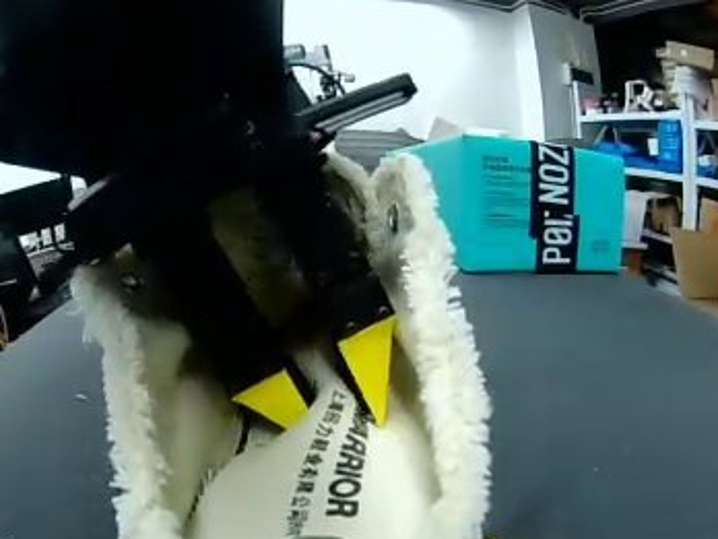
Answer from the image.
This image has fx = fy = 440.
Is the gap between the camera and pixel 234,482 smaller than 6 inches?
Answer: Yes
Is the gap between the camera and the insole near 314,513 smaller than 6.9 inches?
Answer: Yes
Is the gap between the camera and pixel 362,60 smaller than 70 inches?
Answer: No
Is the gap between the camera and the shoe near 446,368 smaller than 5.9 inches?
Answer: Yes
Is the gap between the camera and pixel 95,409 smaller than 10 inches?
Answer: Yes
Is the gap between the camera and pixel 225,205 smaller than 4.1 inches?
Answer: No
